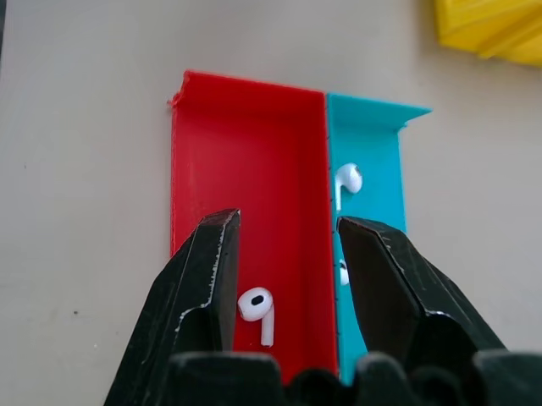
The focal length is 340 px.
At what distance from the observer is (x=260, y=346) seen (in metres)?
0.171

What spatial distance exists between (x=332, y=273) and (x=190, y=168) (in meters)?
0.088

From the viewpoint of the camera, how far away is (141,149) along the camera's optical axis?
6.54 inches

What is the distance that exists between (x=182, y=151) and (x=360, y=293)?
0.394 ft

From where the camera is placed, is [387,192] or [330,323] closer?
[330,323]

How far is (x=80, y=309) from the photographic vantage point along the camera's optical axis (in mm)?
148

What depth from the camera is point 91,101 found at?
161 mm

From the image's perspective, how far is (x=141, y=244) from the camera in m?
0.160

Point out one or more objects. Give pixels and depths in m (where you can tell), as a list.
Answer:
- earbuds (257,308): 0.165 m
- red tray (254,169)
- blue tray (373,144)

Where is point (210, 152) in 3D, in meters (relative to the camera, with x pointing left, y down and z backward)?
(0.029, -0.026, -0.177)

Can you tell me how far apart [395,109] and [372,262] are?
0.150m

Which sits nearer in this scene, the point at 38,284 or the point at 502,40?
the point at 38,284

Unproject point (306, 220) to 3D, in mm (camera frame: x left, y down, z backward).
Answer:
(-22, 10, -183)

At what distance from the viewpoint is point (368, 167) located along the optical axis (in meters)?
0.210

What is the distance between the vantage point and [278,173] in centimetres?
18.8

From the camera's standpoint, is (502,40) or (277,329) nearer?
(277,329)

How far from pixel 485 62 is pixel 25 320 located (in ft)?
1.132

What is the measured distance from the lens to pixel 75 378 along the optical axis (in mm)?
143
